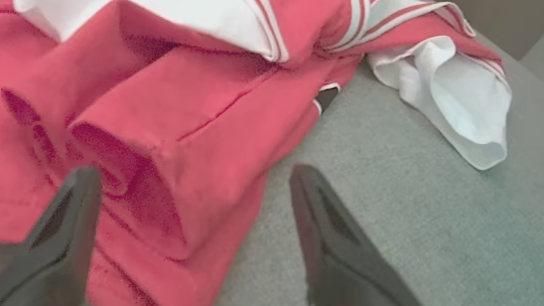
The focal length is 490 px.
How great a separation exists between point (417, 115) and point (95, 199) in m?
0.257

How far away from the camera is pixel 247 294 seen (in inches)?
6.48

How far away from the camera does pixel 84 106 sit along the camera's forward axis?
0.486ft

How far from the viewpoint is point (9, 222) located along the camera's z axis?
12.4cm

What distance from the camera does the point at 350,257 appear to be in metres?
0.084

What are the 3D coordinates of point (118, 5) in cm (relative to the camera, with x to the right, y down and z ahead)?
(-5.5, -5.3, 16.7)

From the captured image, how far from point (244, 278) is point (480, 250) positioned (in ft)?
0.450

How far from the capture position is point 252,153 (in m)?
0.184

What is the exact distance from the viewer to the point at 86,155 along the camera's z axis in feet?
0.456

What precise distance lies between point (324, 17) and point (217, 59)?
7.9 centimetres

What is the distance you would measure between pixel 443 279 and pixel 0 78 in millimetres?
194

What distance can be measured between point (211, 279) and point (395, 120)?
0.184 meters

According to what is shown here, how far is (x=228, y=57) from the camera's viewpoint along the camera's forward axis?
218mm

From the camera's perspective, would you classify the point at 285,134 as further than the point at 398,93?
No

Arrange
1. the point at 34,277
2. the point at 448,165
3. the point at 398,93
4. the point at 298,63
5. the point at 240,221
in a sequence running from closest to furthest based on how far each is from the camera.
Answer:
1. the point at 34,277
2. the point at 240,221
3. the point at 298,63
4. the point at 448,165
5. the point at 398,93

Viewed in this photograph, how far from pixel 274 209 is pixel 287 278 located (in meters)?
0.030

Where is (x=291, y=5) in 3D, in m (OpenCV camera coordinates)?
(0.010, -0.080, 0.265)

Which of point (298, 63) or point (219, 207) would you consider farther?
point (298, 63)

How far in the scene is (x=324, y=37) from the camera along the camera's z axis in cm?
27.6

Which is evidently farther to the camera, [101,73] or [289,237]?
[289,237]

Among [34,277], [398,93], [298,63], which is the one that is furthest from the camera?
[398,93]

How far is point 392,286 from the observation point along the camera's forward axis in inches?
3.11

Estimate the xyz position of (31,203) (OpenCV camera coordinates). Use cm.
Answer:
(-6.9, 1.5, 13.1)
